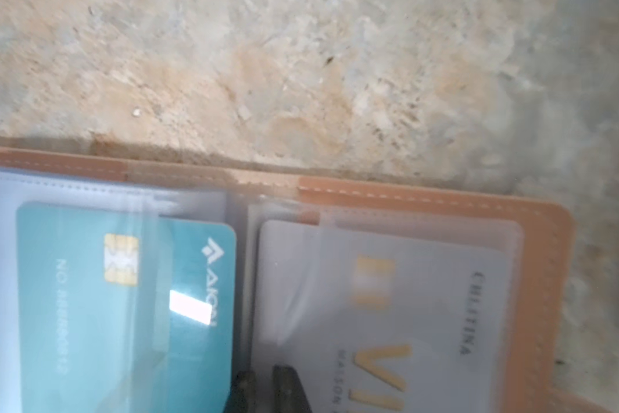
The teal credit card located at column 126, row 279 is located 2 in from the end effector's fingertips.
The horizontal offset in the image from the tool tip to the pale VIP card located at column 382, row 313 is 1 in to the right.
